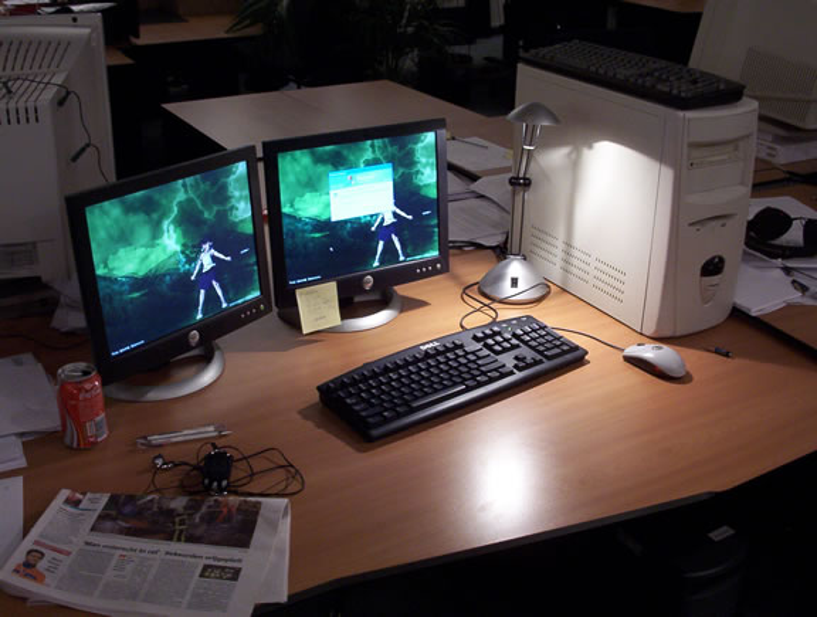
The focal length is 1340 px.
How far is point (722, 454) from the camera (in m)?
1.877
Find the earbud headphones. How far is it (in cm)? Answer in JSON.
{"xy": [229, 473], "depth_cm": 179.4}
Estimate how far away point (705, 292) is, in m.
2.142
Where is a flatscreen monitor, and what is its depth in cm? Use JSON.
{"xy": [169, 268], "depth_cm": 194.6}
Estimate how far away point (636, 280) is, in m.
2.143
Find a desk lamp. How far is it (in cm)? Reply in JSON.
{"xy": [515, 263], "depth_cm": 228.3}
